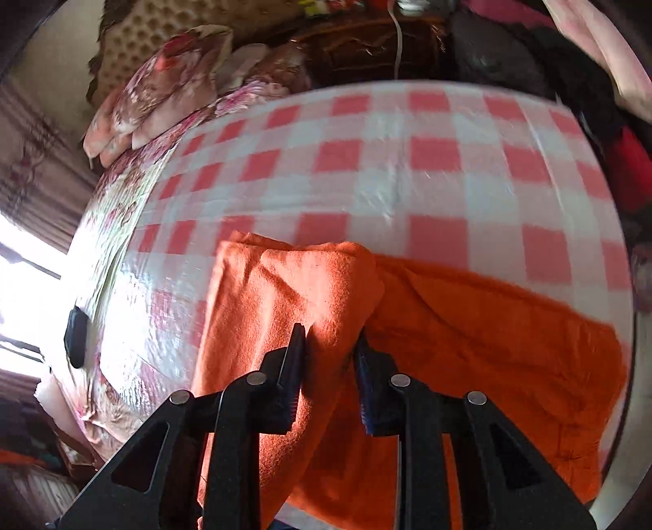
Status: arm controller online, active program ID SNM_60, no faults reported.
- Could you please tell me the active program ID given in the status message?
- The active program ID is SNM_60.
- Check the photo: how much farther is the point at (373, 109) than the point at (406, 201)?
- 2.4 inches
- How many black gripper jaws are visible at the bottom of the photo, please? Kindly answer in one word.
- Two
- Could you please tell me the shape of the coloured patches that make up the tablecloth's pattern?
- The patches are roughly square.
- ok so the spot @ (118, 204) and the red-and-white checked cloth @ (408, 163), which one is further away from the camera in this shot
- The spot @ (118, 204)
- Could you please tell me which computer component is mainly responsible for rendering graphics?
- The graphics processing unit (GPU)
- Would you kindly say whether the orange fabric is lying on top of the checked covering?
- Yes, it is.
